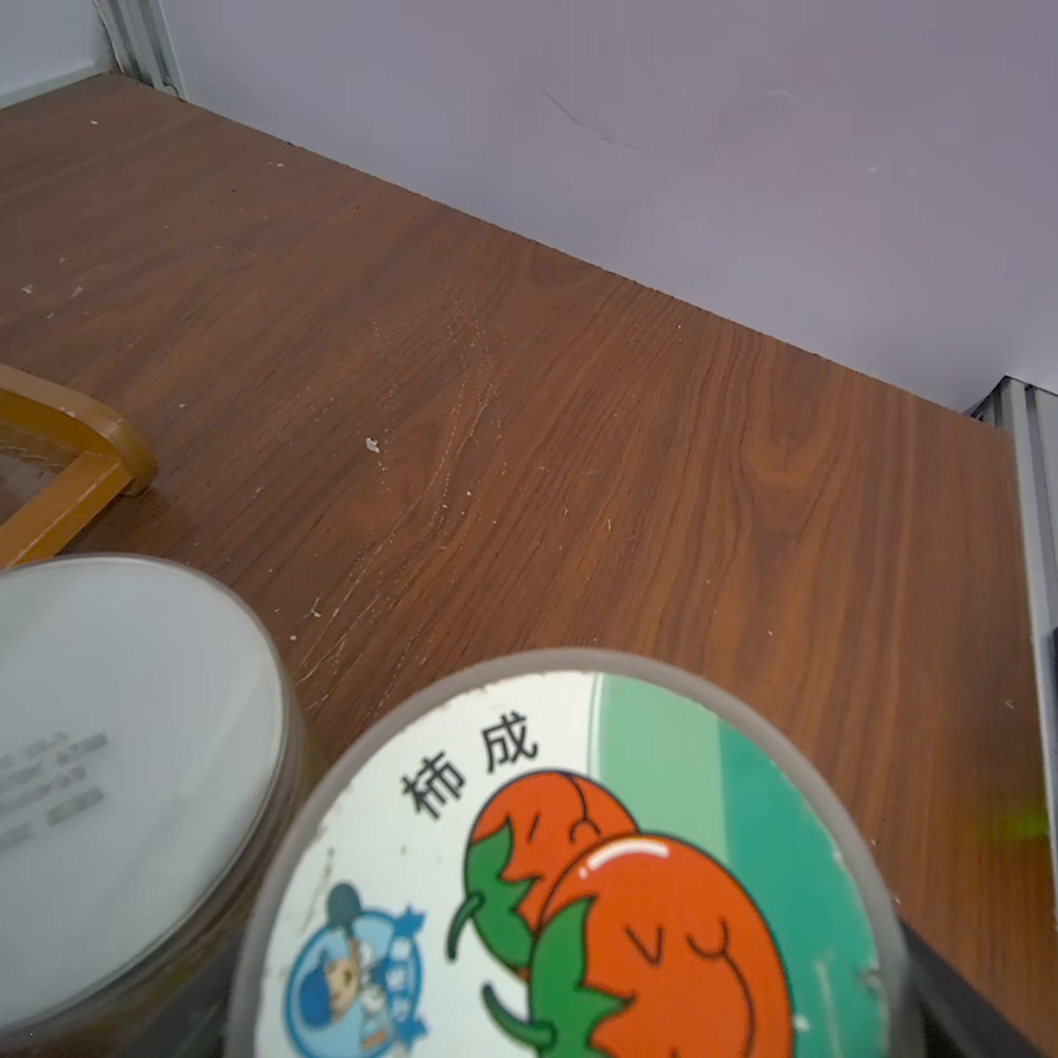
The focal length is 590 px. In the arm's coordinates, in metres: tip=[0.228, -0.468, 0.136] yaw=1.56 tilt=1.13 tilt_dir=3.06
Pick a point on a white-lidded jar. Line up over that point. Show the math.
White-lidded jar: pixel (14, 809)
Spot straight below the gripper: (572, 911)
Error right in the image ~ -0.096 m
Error up in the image ~ 0.015 m
Image right, in the arm's axes = (cos(yaw), sin(yaw)) = (cos(1.56), sin(1.56)) = (0.011, 1.000)
Image up, in the arm's axes = (-sin(yaw), cos(yaw)) = (-1.000, 0.011)
Move = error right * image right + error up * image up = -0.096 * (0.011, 1.000) + 0.015 * (-1.000, 0.011) = (-0.016, -0.096) m
Goal = tip + move = (0.228, -0.468) + (-0.016, -0.096) = (0.212, -0.564) m
Length of the move = sqrt((-0.016)**2 + (-0.096)**2) = 0.097 m
Lined up before moving (within 0.02 m)? 0.097 >= 0.02, so no
